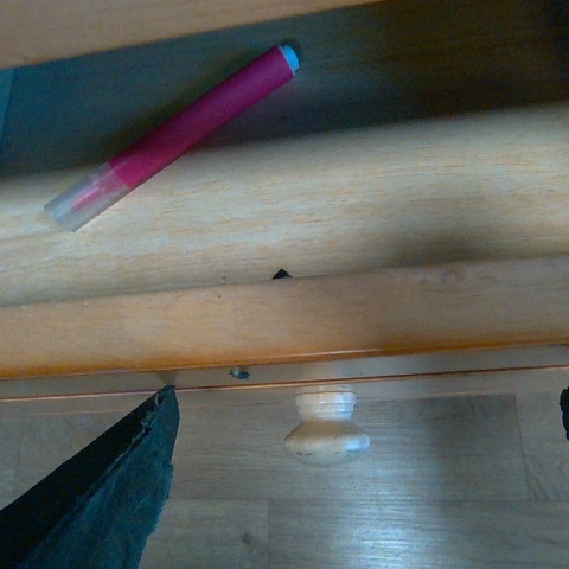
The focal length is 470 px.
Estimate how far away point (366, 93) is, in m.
0.204
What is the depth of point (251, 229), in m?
0.197
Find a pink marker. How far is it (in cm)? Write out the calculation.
Pixel: (173, 132)
Edges: (55, 221), (297, 52)
Apparent size = sqrt((297 - 55)^2 + (221 - 52)^2) = 295 px
Actual size ≈ 13.4 cm
Depth = focal length * actual size / apparent size = 470 * 13.4 / 295 = 21.3 cm
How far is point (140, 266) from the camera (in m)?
0.202
